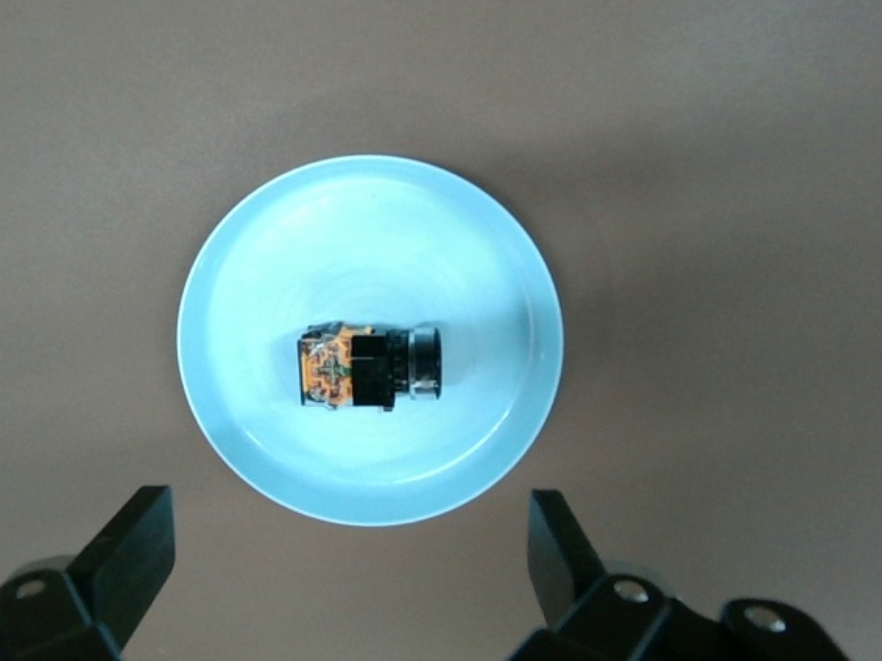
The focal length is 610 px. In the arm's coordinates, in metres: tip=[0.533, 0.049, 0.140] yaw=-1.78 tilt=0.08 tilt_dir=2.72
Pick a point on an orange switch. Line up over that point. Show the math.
Orange switch: at (370, 370)
Where the gripper would land: (370, 386)
Offset right in the picture ~ 0.000 m
Offset up in the picture ~ 0.008 m
Picture right, in the arm's axes = (cos(yaw), sin(yaw)) = (cos(-1.78), sin(-1.78)) = (-0.208, -0.978)
Picture up, in the arm's axes = (-sin(yaw), cos(yaw)) = (0.978, -0.208)
Move = offset right * picture right + offset up * picture up = 0.000 * (-0.208, -0.978) + 0.008 * (0.978, -0.208) = (0.008, -0.002) m
New position = tip + move = (0.533, 0.049) + (0.008, -0.002) = (0.541, 0.047) m
Length of the move = sqrt(0.008**2 + (-0.002)**2) = 0.008 m
Lined up before moving (within 0.02 m)? 0.008 < 0.02, so yes
